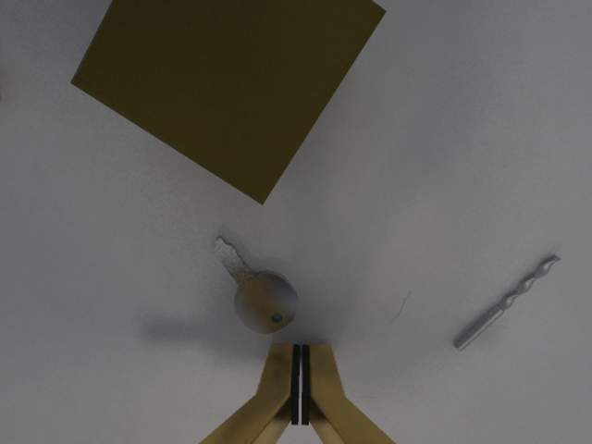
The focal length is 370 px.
From the look of it, the key at (258, 292) is thirteen centimetres from the camera.
Measured from the camera, the closer of the point at (456, 116) and the point at (334, 6) is the point at (334, 6).
The distance between the lens and the cube at (227, 76) is eight centimetres.
The point at (440, 96) lies at roughly twelve centimetres from the camera.
